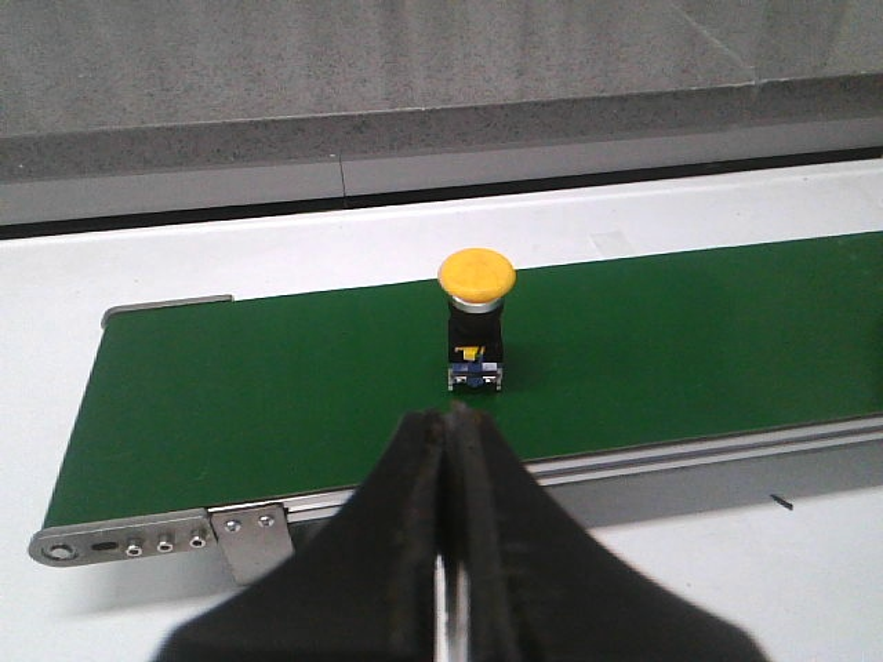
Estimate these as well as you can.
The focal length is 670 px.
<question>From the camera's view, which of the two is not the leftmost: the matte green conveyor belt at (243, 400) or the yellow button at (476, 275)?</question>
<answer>the yellow button</answer>
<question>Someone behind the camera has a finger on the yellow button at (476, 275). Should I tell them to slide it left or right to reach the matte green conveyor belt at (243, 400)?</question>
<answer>left</answer>
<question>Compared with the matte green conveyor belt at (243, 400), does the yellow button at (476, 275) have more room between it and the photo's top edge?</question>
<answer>no</answer>
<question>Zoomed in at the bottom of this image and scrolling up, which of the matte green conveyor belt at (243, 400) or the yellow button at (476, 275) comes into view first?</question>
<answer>the matte green conveyor belt</answer>
